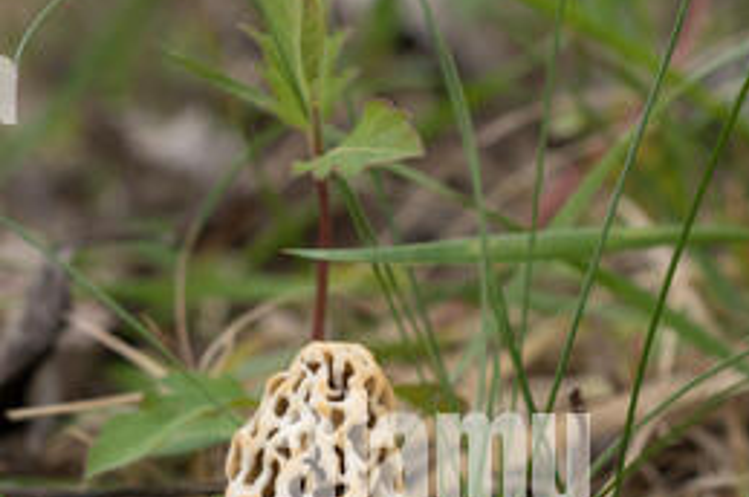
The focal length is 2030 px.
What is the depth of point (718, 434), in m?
0.415
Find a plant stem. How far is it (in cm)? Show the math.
Position in the image: (322, 238)
Opposite edges: (316, 111), (322, 336)
Size in pixels = √((322 - 316)² + (336 - 111)²) = 225 px
Actual size ≈ 3.8 cm
Depth = focal length · actual size / size in pixels = 2030 · 3.8 / 225 = 34.3 cm
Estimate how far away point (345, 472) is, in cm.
30.1
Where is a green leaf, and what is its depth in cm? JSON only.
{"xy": [299, 44], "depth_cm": 31.4}
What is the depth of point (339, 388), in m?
0.305
